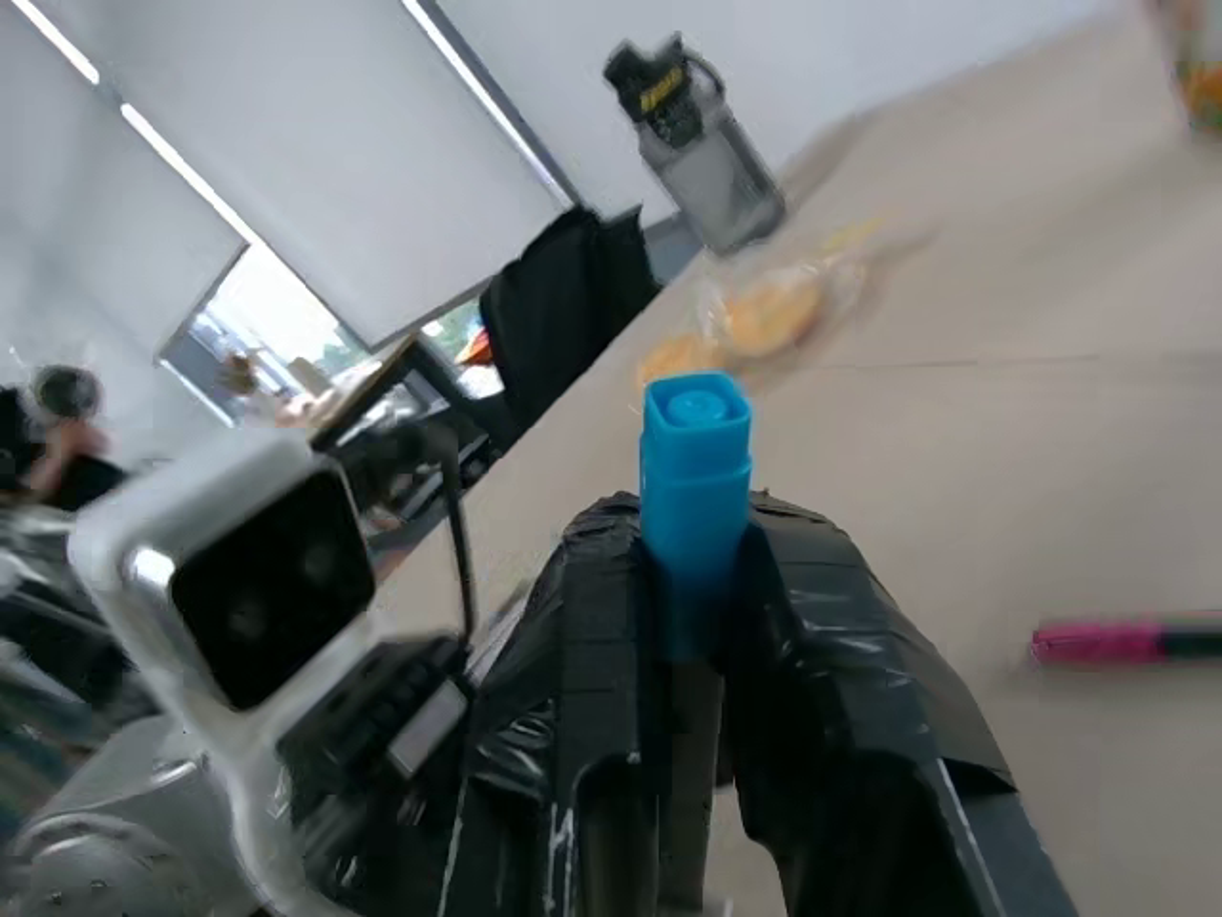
Operator: What's your best estimate of how long the slim blue-capped pen at [692, 480] is?
[A] 5.1 centimetres
[B] 3.1 centimetres
Robot: [B] 3.1 centimetres
Operator: What depth would a depth sensor at the camera report for the slim blue-capped pen at [692, 480]?
[A] 0.8 centimetres
[B] 1.6 centimetres
[C] 3.5 centimetres
[D] 7.3 centimetres
Robot: [D] 7.3 centimetres
Operator: Grasp planning: width of the slim blue-capped pen at [692, 480]?
Robot: 1.1 centimetres
